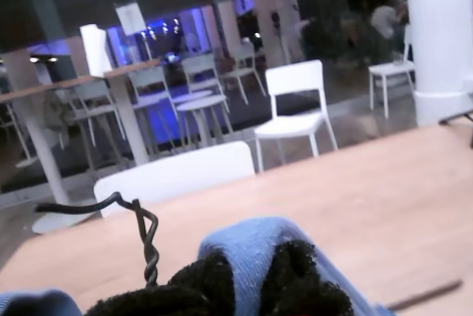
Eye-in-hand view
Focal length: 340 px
Determine whether the T-shirt @ (x=385, y=16) is wider than 0.2 m.
Answer: yes
what depth is the T-shirt @ (x=385, y=16) at
Tell me briefly.
Answer: Measured from the camera, the T-shirt @ (x=385, y=16) is 3.72 m away.
